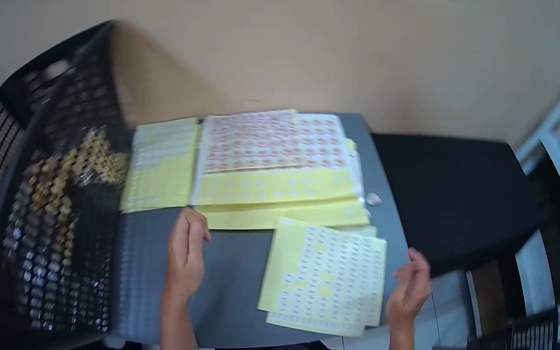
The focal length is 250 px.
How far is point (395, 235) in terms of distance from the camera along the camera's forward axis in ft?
1.428

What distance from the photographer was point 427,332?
104.1 cm

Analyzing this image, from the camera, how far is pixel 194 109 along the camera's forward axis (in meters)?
0.561

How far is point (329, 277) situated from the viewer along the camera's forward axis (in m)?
0.390

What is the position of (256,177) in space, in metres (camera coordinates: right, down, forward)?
(-0.047, 0.005, 0.481)

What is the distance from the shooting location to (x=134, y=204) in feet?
1.467

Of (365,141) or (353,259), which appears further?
(365,141)

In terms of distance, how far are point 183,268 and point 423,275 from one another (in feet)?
1.016

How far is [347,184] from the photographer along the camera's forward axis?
47.8 centimetres

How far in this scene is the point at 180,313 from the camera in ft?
0.854

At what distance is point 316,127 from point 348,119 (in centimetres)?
10.3

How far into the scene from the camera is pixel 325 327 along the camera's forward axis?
13.49 inches

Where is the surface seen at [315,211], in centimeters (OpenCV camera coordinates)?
(6.6, 6.7, 44.3)

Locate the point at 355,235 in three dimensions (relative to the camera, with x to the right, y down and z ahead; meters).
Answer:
(0.139, 0.112, 0.429)

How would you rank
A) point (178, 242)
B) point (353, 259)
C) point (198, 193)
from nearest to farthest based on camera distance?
point (178, 242), point (353, 259), point (198, 193)

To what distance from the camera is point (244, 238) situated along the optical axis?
413 mm

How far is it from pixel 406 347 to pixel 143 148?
2.203 feet

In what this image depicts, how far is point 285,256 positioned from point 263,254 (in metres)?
0.036

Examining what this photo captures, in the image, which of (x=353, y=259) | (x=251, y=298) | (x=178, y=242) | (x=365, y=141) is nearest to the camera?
(x=178, y=242)

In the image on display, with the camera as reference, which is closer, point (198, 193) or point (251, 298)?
point (251, 298)

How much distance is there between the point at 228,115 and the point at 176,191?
23.0 cm

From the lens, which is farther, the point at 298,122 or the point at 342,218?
the point at 298,122

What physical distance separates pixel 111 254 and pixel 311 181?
0.435 metres
